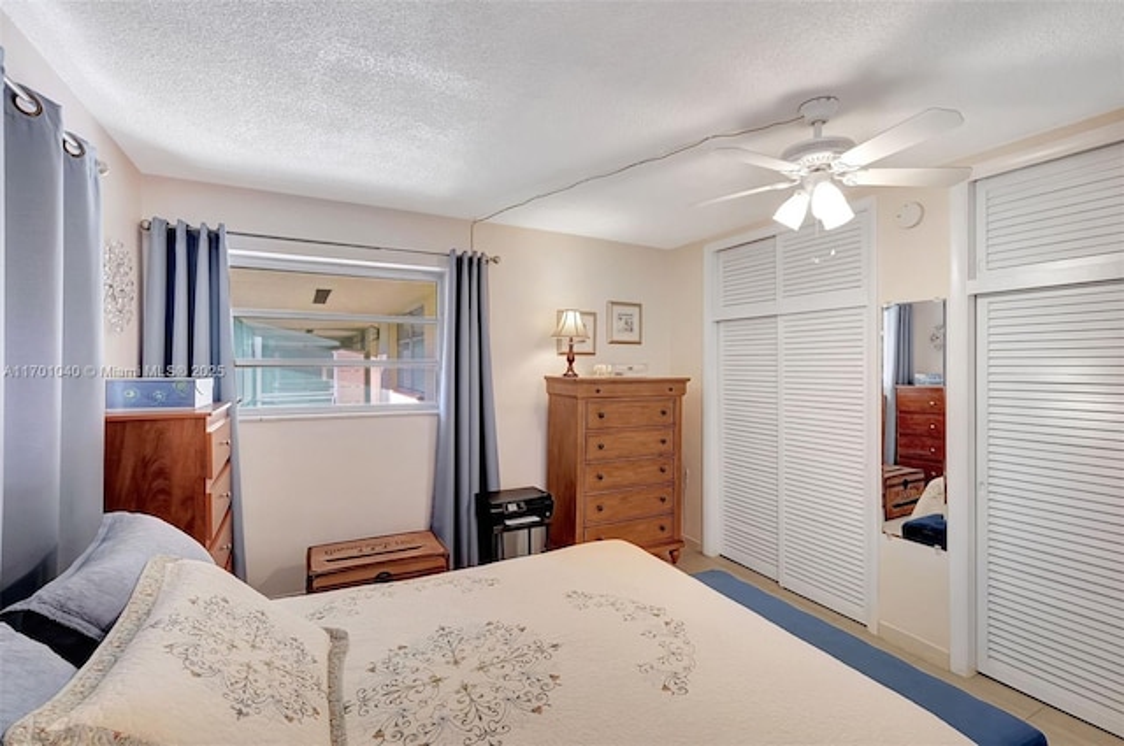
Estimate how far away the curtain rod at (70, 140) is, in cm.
129.8
